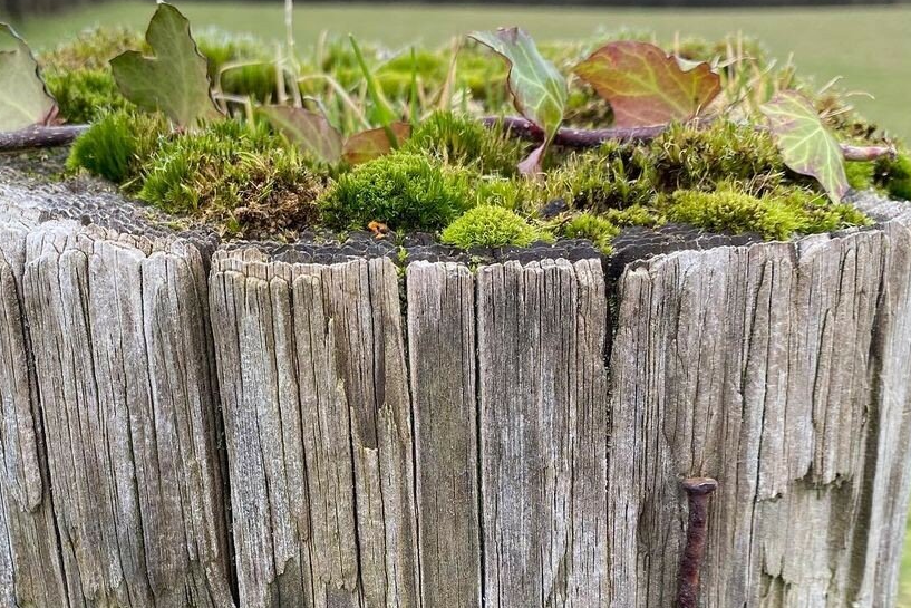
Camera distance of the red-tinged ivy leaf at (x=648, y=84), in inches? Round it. 13 inches
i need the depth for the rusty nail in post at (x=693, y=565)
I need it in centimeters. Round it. 29 centimeters
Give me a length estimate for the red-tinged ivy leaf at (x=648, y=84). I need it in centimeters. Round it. 3 centimeters
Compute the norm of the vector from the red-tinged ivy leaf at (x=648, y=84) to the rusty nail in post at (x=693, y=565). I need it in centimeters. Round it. 11 centimeters
